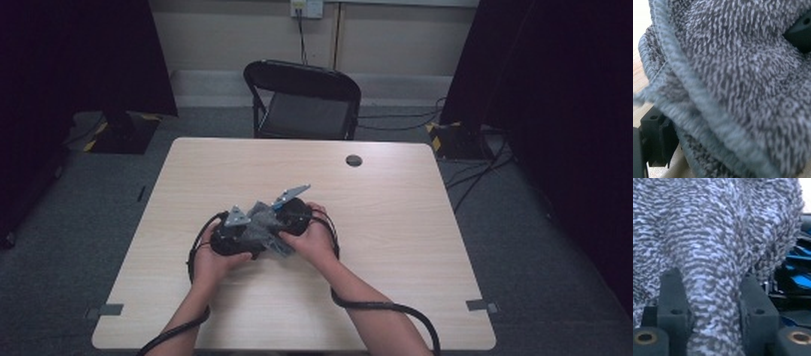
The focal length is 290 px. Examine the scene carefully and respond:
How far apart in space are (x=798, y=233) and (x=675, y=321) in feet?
0.238

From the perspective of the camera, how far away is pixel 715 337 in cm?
7.5

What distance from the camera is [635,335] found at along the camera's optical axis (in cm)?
6.5

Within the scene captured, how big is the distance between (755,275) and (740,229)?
0.052ft

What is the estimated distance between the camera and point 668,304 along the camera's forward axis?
0.241 ft

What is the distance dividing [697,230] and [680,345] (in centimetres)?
3.7

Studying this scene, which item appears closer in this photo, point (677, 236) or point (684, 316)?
point (684, 316)

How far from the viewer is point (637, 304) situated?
88 mm

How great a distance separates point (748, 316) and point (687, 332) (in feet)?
0.054

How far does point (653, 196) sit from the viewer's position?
0.327 feet

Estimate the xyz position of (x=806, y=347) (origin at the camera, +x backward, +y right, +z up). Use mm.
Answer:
(-68, 19, -18)

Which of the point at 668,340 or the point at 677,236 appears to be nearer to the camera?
the point at 668,340

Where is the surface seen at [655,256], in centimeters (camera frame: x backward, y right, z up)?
(-9.4, -2.2, 0.4)

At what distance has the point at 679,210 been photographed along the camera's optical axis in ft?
0.311

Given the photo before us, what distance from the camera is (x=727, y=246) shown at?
9.1cm

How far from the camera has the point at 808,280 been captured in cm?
12.2

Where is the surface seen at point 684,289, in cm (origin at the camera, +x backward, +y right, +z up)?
(-8.2, -1.1, -0.6)

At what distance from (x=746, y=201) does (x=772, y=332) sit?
1.86 inches

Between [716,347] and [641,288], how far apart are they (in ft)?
0.107

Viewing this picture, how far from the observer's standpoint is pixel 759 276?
4.01 inches
